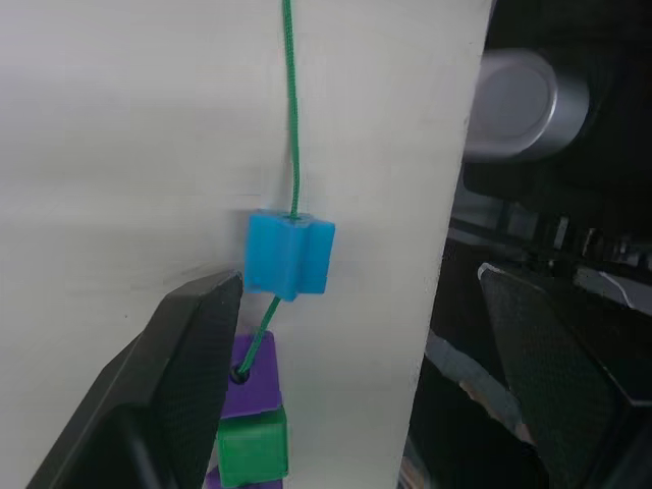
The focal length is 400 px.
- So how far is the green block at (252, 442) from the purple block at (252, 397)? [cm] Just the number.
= 1.4
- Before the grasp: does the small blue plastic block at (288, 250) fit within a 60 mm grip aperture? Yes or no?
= yes
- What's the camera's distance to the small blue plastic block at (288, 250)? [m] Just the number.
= 0.114
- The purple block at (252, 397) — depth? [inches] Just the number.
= 5.1
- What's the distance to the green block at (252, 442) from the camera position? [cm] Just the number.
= 12.7
